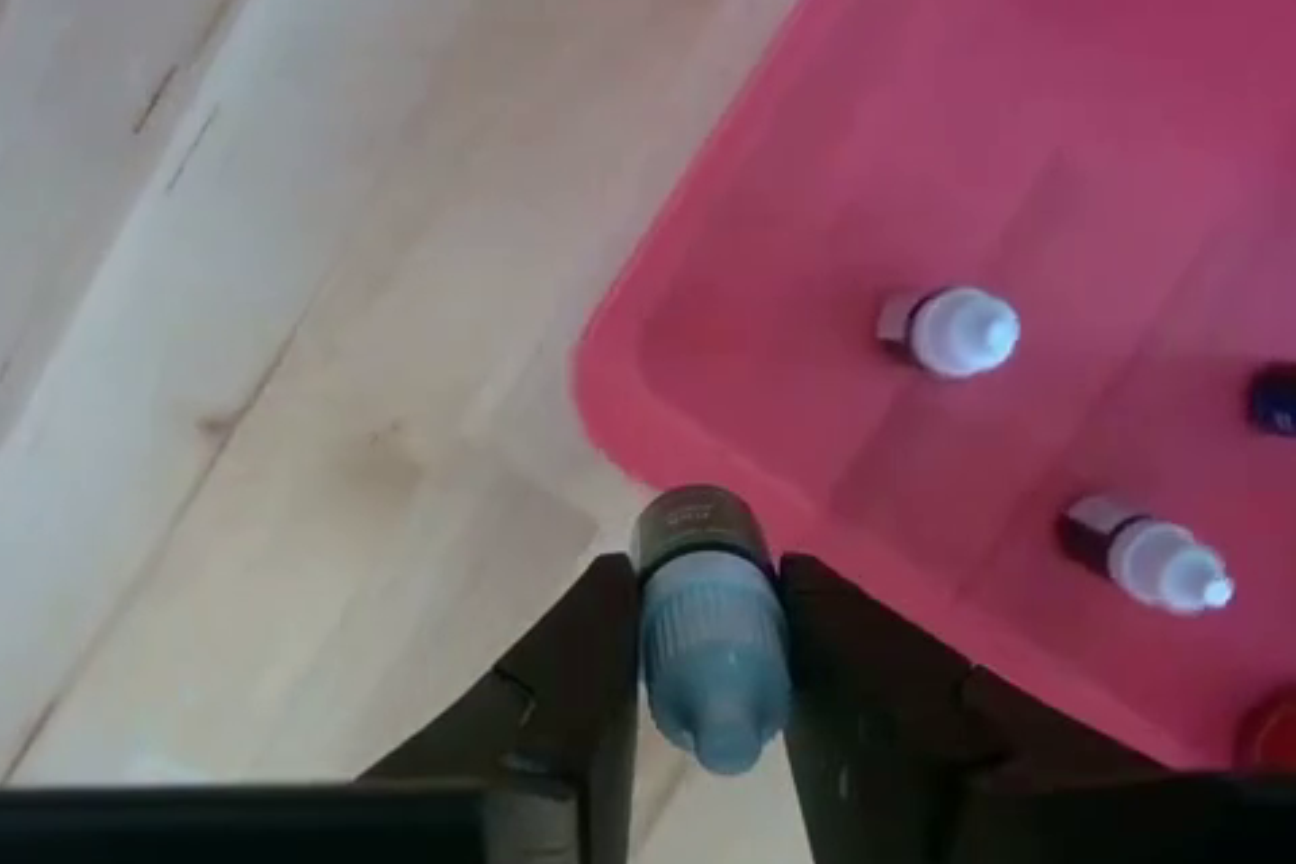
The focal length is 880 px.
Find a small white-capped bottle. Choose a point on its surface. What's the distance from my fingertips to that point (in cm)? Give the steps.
Where the fingertips would meet: pixel (725, 607), depth: about 10.9 cm
Small white-capped bottle: pixel (951, 325), depth: about 18.2 cm
Ahead = object depth - fingertip depth = 18.2 - 10.9 = 7.3 cm
Right of the fingertips: about 5.4 cm
Down from the fingertips: about -4.6 cm
Total distance = sqrt(ahead^2 + right^2 + down^2) = sqrt(7.3^2 + 5.4^2 + (-4.6)^2) = 10.2 cm
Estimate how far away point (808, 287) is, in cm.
21.3
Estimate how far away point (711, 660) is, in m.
0.087
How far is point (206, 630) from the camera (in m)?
0.220
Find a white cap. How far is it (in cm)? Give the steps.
Pixel: (1167, 568)
Opposite edges: (1155, 606), (1190, 536)
Apparent span = sqrt((1190 - 1155)^2 + (606 - 536)^2) = 78 px
Physical span: about 1.7 cm
Depth = focal length * physical span / apparent span = 880 * 1.7 / 78 = 19.2 cm
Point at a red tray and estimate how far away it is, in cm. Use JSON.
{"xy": [1178, 152], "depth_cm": 21.2}
